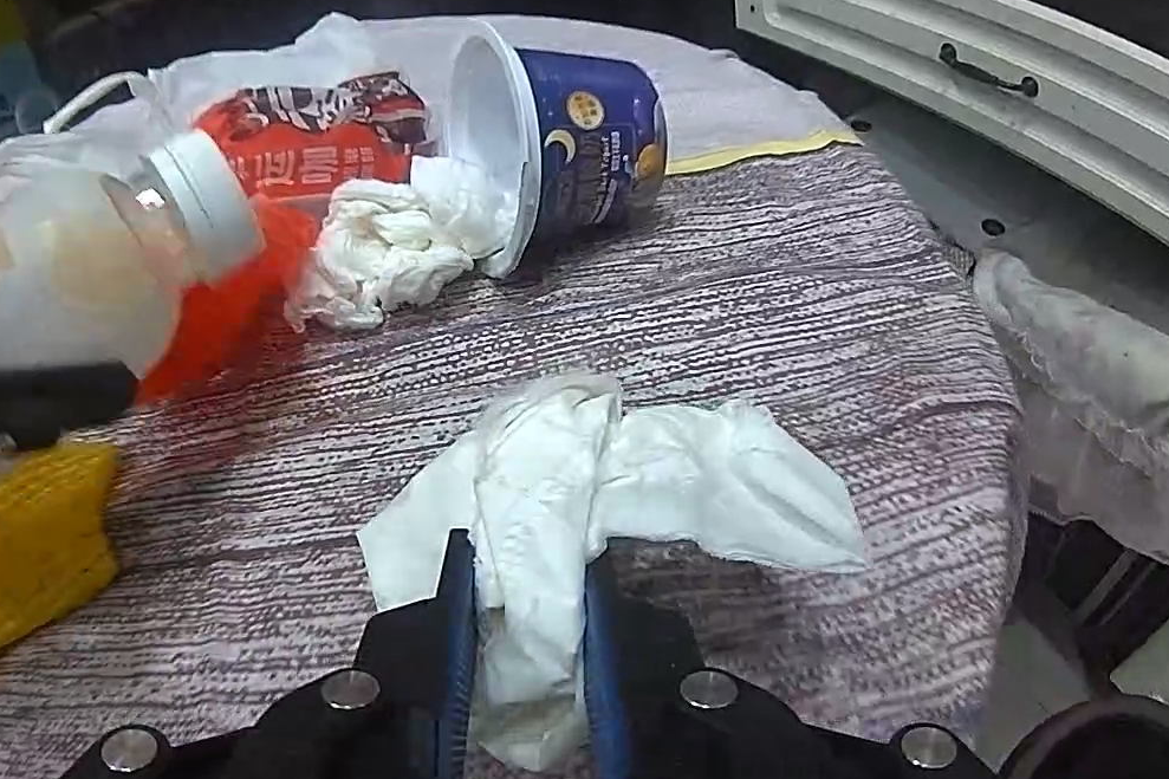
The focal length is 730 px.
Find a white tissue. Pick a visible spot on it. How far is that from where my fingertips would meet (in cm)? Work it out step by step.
Where the fingertips would meet: at (530, 570), depth ~ 12.9 cm
White tissue: at (389, 246), depth ~ 24.3 cm
Forward = object depth - fingertip depth = 24.3 - 12.9 = 11.4 cm
Right of the fingertips ~ -4.7 cm
Down from the fingertips ~ -7.8 cm
Total distance = sqrt(forward**2 + right**2 + down**2) = sqrt(11.4**2 + (-4.7)**2 + (-7.8)**2) = 14.6 cm
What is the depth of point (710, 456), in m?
0.12
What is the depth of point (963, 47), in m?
0.53
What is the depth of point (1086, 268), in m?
0.55
